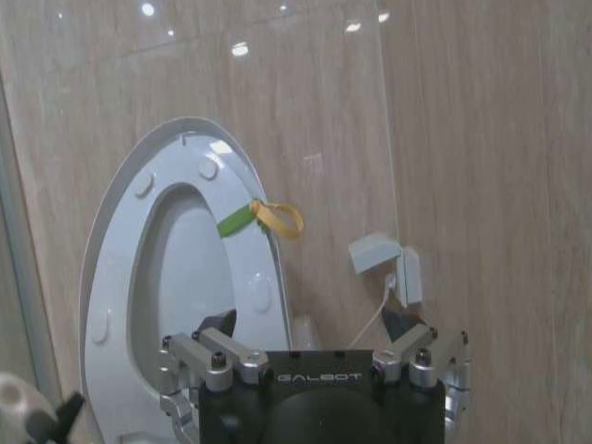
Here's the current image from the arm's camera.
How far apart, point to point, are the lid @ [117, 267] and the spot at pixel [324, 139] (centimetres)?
approximately 53.7 centimetres
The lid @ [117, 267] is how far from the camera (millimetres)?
approximately 558 millimetres
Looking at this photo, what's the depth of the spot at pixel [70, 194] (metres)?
approximately 0.844 metres
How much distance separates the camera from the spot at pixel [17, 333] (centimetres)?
approximately 83.7 centimetres
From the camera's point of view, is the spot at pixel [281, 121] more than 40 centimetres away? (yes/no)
yes
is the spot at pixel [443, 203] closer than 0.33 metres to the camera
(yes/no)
no
